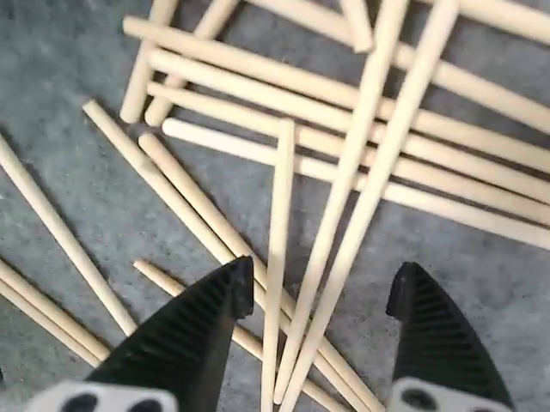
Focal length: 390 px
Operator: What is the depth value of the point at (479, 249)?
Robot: 13 cm
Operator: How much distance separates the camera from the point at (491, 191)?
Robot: 11 cm
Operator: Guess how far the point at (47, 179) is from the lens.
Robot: 14 cm
